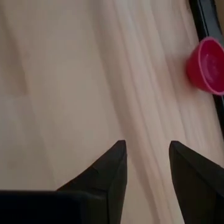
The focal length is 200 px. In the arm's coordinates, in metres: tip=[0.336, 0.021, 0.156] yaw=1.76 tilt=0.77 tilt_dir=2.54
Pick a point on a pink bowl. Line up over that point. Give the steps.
Pink bowl: at (210, 65)
Where the gripper would land: (58, 144)
Offset right in the image ≈ 0.308 m
Offset up in the image ≈ 0.169 m
Image right, in the arm's axes = (cos(yaw), sin(yaw)) = (cos(1.76), sin(1.76)) = (-0.188, 0.982)
Image up, in the arm's axes = (-sin(yaw), cos(yaw)) = (-0.982, -0.188)
Move = offset right × image right + offset up × image up = 0.308 × (-0.188, 0.982) + 0.169 × (-0.982, -0.188) = (-0.224, 0.271) m
New position = tip + move = (0.336, 0.021) + (-0.224, 0.271) = (0.112, 0.292) m
Length of the move = √((-0.224)² + 0.271²) = 0.352 m
Lined up to begin with (within 0.02 m)? 0.352 ≥ 0.02, so no
